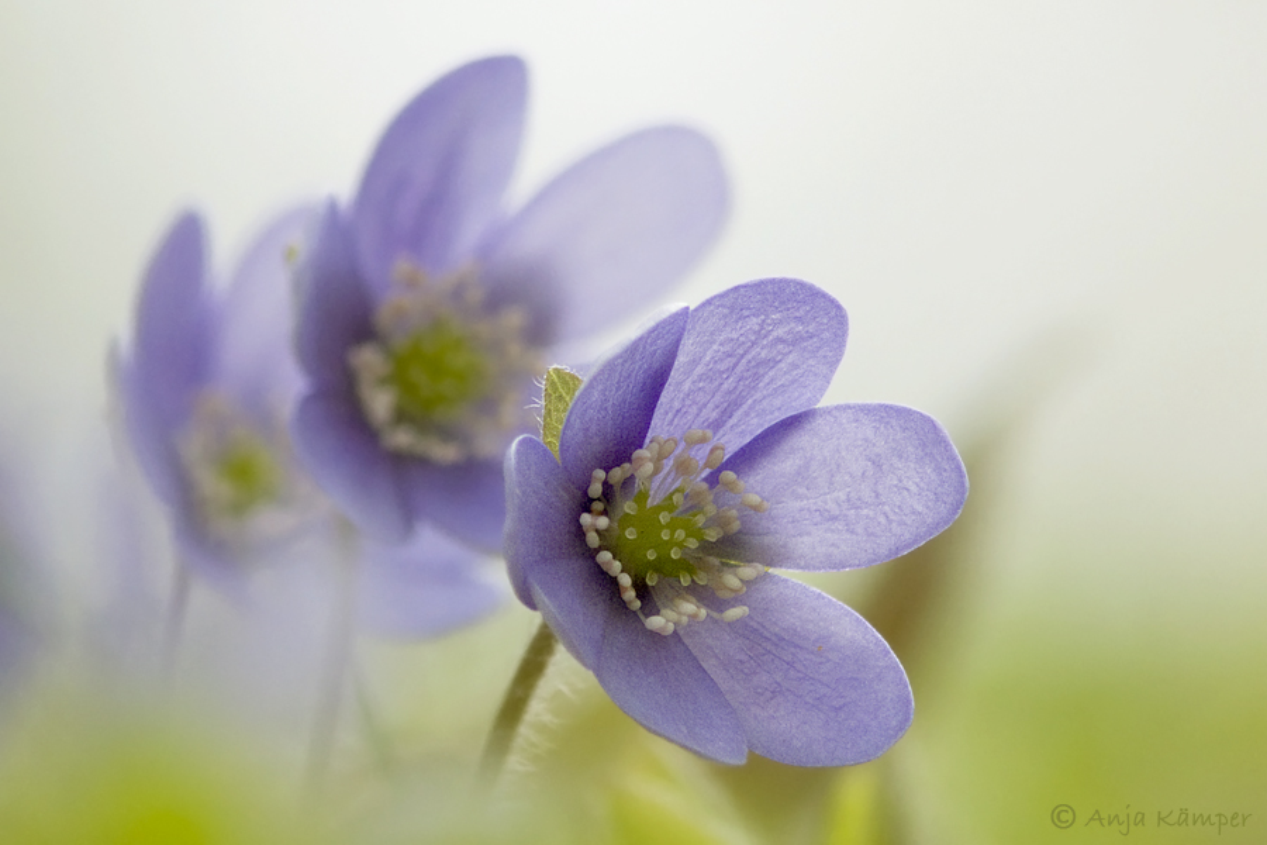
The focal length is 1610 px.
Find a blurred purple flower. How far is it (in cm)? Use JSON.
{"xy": [476, 295], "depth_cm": 9.0}
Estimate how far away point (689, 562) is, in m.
0.074
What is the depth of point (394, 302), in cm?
8.6
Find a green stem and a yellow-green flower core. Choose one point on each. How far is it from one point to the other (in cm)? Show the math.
Green stem: pixel (334, 661), depth ≈ 8.6 cm
Yellow-green flower core: pixel (444, 369), depth ≈ 9.0 cm
Gap in the image plane ≈ 1.7 cm
Depth gap = 9.0 - 8.6 = 0.4 cm
Distance = √(gap in the image plane² + depth gap²) = √(1.7² + 0.4²) = 1.7 cm
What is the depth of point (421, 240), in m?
0.088
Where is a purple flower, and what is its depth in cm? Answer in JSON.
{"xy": [717, 524], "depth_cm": 7.3}
